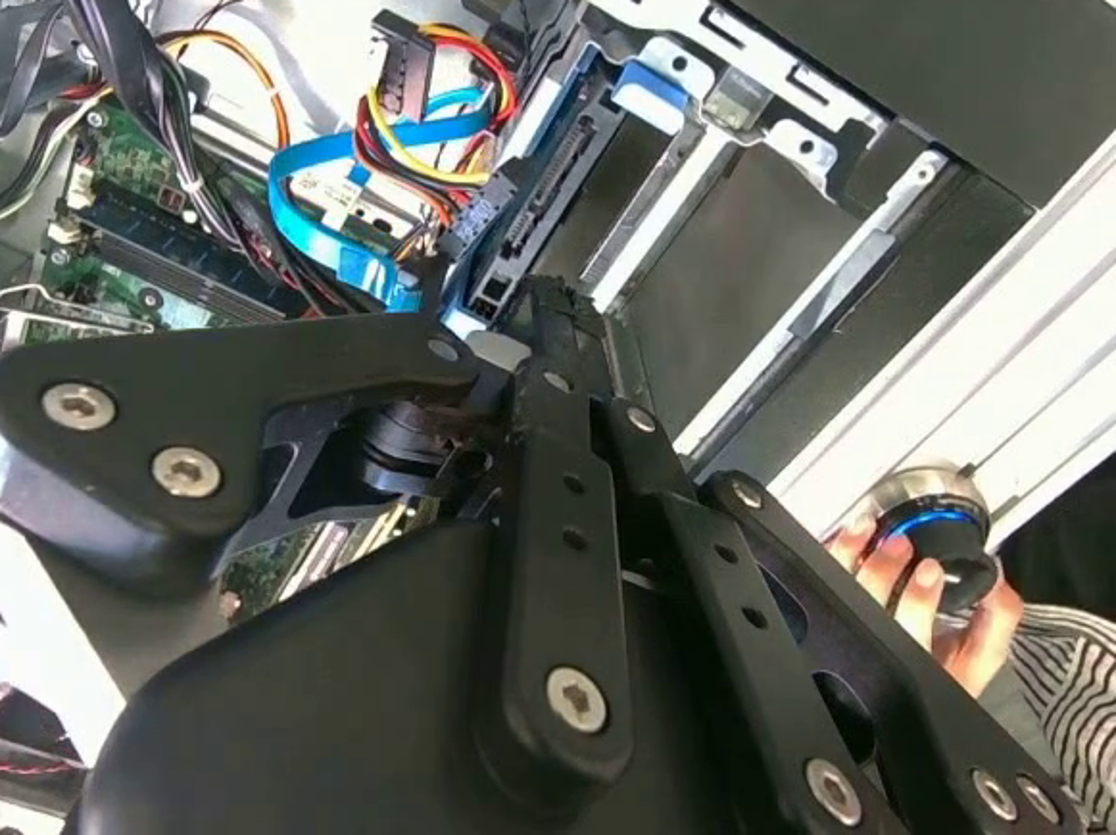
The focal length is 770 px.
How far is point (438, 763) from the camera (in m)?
0.060
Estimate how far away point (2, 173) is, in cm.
33.7
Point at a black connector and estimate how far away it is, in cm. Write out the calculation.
Pixel: (410, 52)
Endpoints: (402, 18), (411, 119)
Apparent span = √((411 - 402)² + (119 - 18)²) = 101 px
Physical span ≈ 2.4 cm
Depth = focal length × physical span / apparent span = 770 × 2.4 / 101 = 18.3 cm
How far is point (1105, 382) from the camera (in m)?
0.390
